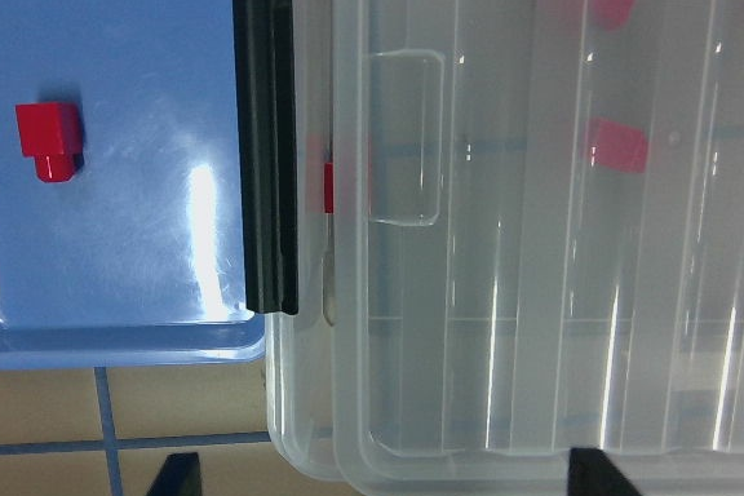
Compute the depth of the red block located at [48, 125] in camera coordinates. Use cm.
Close to 43.1 cm.

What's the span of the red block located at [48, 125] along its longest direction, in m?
My estimate is 0.057 m.

